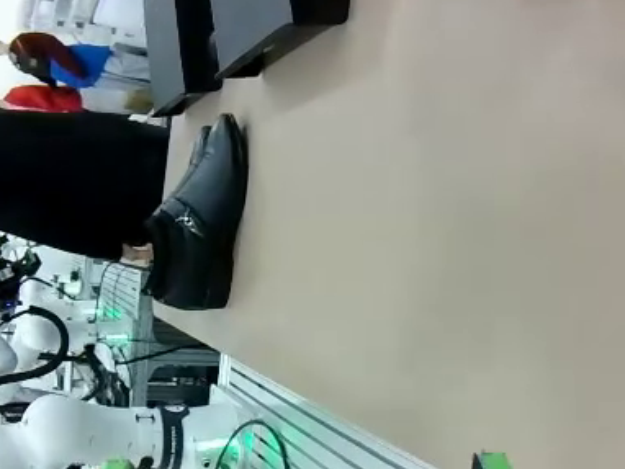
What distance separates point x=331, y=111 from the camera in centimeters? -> 59.4
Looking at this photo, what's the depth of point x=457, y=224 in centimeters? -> 40.7
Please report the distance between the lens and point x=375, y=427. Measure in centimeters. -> 45.6
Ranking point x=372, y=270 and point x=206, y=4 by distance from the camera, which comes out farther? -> point x=206, y=4
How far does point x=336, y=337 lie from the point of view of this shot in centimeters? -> 53.2
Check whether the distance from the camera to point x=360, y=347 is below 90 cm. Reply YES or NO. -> YES
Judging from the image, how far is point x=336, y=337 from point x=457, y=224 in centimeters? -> 17.9
